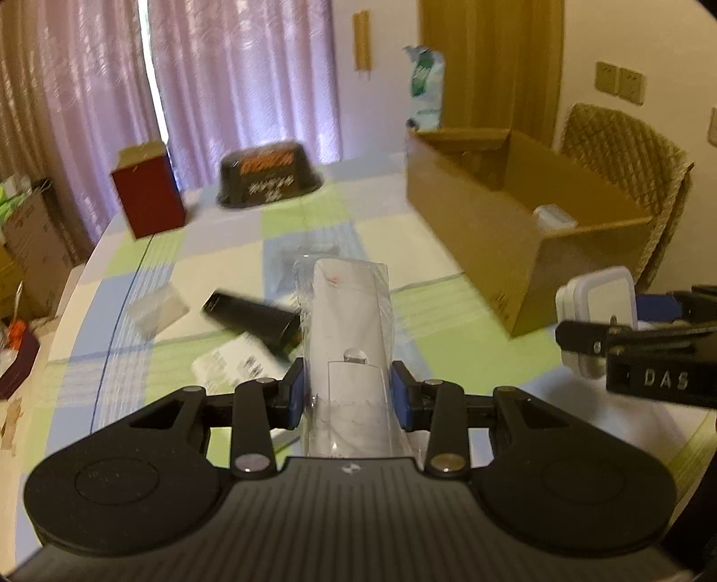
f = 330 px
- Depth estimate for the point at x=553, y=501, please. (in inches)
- Roughly 1.7 inches.
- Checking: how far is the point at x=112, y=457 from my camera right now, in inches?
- The depth is 2.0 inches.
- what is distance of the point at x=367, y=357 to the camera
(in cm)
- 14.6 centimeters from the camera.
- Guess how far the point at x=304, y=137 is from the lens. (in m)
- 1.447 meters.
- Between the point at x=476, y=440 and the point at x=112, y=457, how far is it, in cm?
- Close to 26.1 centimeters.
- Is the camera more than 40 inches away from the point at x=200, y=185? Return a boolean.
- True
